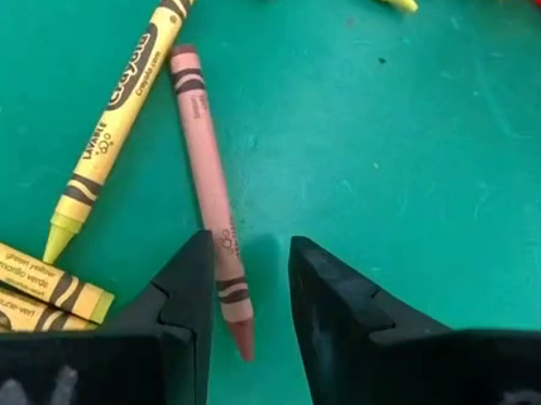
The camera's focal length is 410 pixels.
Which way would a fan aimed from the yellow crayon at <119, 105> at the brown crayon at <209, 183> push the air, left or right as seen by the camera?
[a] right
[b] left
a
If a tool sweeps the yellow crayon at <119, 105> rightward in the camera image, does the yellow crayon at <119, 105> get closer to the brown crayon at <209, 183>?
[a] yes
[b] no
a
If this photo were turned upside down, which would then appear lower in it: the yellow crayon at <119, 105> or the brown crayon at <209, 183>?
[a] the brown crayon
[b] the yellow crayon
b
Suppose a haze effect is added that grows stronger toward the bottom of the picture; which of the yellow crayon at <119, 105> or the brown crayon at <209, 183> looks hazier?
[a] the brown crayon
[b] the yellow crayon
a
